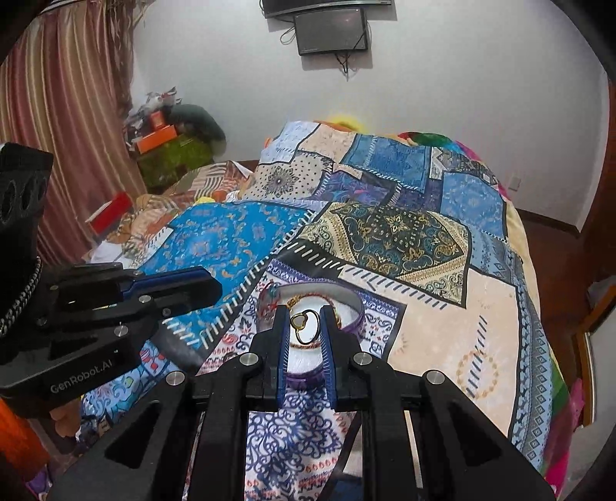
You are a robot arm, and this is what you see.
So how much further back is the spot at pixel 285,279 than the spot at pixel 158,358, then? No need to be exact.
roughly 7 centimeters
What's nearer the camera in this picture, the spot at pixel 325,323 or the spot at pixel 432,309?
the spot at pixel 325,323
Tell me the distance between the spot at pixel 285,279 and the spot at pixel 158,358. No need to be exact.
roughly 18 centimeters
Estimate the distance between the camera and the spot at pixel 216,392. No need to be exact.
roughly 6 centimeters
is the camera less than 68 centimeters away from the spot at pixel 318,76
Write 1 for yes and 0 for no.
0
